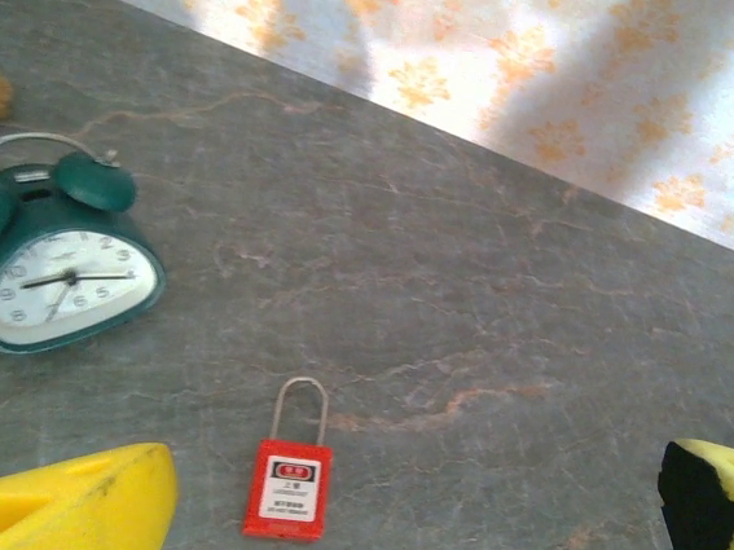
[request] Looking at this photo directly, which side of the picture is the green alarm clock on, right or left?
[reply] Left
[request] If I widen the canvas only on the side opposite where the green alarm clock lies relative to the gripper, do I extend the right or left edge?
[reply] Right
